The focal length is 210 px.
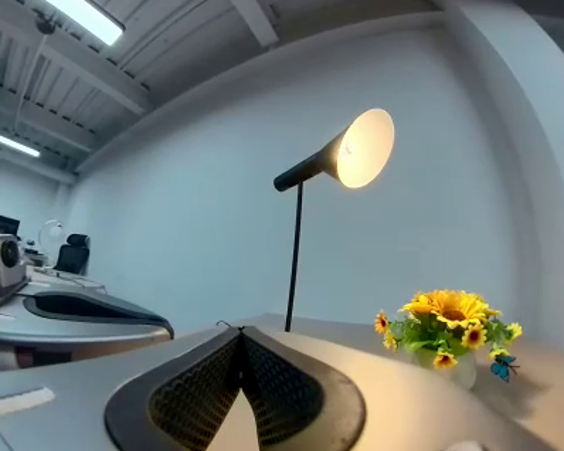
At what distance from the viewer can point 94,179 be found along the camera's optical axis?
2.664m

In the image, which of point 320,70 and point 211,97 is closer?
point 320,70

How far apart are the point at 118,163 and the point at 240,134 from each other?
2.124m

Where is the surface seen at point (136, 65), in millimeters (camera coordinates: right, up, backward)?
(-1679, 1986, -1855)

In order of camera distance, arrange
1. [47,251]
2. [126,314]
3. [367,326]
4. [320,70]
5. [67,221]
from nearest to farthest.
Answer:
[126,314]
[367,326]
[320,70]
[47,251]
[67,221]

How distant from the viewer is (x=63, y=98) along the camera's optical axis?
6.481 ft

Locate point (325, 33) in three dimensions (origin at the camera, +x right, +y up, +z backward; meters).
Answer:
(0.421, 1.550, -1.419)

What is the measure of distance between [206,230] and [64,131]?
12.654 feet

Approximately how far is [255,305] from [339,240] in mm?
600

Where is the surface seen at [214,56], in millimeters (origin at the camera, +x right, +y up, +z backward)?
(-665, 1884, -1911)

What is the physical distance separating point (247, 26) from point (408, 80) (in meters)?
1.576

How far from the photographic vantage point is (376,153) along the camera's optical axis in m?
0.425

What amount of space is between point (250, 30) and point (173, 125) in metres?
1.282

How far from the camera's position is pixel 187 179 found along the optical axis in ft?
5.548

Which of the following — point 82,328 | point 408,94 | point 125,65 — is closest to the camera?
point 82,328

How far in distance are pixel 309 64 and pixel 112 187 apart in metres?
2.752

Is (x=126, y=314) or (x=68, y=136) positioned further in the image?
(x=68, y=136)

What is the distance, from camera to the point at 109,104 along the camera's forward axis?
7.744ft

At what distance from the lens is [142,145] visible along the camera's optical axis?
7.244 ft

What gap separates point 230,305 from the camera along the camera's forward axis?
4.150 ft

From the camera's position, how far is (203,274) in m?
1.397

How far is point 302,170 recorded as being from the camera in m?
0.519
